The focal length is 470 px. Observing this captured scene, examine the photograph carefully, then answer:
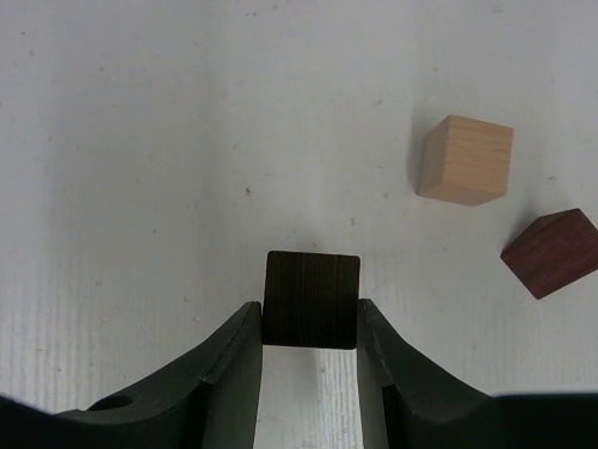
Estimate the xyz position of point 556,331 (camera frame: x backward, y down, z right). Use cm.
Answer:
(-21.6, 5.1, 12.4)

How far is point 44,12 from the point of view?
0.211m

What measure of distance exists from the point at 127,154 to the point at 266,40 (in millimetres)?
80

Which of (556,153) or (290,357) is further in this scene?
(556,153)

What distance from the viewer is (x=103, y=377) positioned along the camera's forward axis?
0.195 m

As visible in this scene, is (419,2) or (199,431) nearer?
(199,431)

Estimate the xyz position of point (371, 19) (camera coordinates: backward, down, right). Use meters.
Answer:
(-0.225, -0.096, 0.034)

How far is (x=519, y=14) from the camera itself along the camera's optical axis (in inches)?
9.17

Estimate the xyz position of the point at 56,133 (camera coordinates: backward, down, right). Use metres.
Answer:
(-0.205, -0.038, -0.101)

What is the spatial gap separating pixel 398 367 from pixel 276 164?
0.139 metres

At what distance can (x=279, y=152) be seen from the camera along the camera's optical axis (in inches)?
8.40

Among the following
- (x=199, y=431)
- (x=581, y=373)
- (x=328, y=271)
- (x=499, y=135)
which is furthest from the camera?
(x=581, y=373)

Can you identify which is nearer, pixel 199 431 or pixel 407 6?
pixel 199 431

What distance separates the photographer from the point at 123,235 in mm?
203

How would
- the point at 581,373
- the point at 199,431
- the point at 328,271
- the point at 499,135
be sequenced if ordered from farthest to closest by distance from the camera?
the point at 581,373, the point at 499,135, the point at 328,271, the point at 199,431

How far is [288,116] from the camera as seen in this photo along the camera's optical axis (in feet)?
0.708

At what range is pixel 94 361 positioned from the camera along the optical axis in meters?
0.196

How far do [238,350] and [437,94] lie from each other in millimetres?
168

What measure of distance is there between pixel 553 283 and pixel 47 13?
9.98 inches

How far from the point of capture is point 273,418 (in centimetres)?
19.9

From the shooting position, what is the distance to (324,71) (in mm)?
220

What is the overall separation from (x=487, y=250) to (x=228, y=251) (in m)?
0.120

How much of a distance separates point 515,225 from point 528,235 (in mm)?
10
